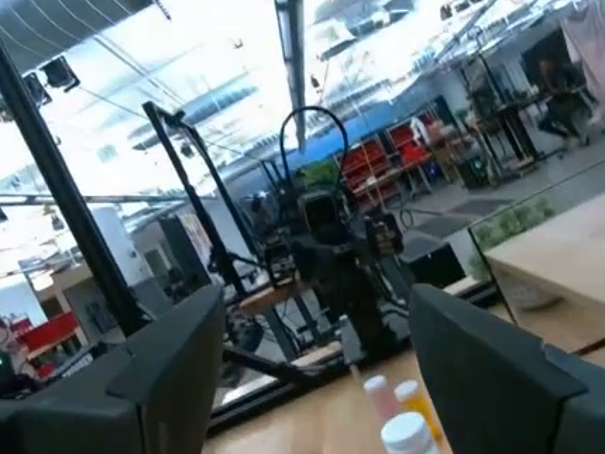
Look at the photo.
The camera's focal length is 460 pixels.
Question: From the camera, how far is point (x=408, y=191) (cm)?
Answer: 507.2 cm.

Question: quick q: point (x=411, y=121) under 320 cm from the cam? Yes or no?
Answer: No.

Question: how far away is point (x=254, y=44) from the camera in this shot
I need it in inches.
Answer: 155.9 in.

